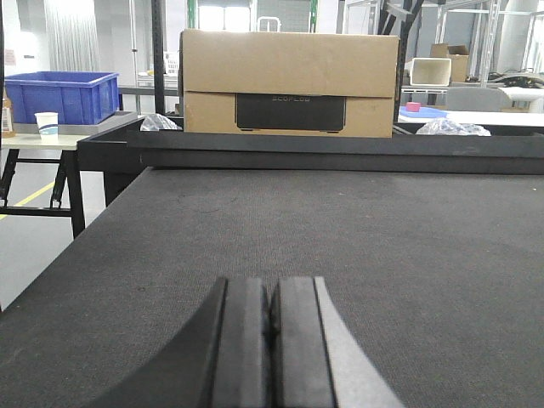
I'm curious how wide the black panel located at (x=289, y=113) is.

7.4 centimeters

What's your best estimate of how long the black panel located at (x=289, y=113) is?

23.5 centimeters

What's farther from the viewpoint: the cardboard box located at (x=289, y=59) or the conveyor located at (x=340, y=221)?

The cardboard box

